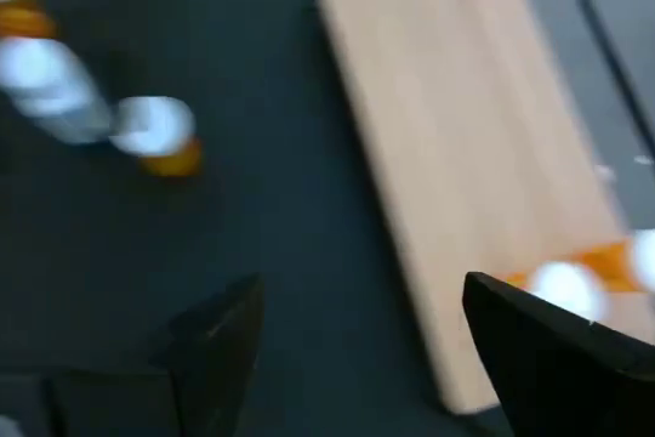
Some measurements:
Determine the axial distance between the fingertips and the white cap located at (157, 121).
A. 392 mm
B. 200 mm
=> B
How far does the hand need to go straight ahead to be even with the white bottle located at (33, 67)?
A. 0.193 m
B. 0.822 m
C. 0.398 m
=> A
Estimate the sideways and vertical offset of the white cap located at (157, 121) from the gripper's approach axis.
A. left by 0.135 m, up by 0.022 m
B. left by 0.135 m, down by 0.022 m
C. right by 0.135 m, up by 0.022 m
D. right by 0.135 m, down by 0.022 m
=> A
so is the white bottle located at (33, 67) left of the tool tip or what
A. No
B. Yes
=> B
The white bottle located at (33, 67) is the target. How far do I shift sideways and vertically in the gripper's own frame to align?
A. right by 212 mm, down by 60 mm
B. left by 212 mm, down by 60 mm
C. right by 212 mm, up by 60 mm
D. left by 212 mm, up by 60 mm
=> D
